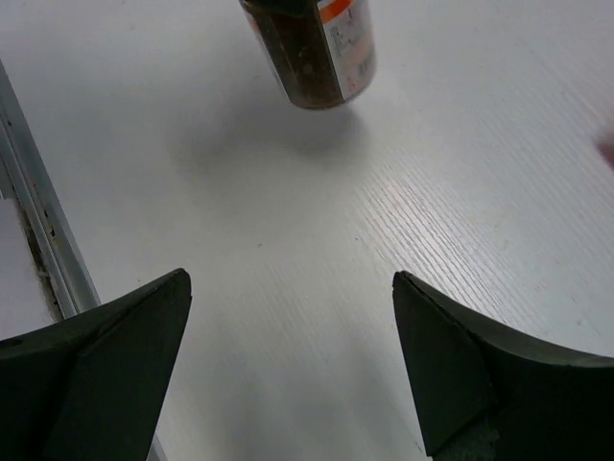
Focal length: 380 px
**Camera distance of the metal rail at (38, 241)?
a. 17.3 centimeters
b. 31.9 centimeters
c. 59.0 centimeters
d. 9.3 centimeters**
b.

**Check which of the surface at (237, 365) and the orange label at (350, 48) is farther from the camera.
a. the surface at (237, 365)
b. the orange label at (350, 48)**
a.

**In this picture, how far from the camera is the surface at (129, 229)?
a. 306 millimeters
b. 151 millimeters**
a.

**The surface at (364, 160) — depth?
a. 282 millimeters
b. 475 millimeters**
a.

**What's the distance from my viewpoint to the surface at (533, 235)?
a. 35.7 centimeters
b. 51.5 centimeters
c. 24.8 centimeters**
c.

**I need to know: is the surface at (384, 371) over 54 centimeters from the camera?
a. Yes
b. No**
b.

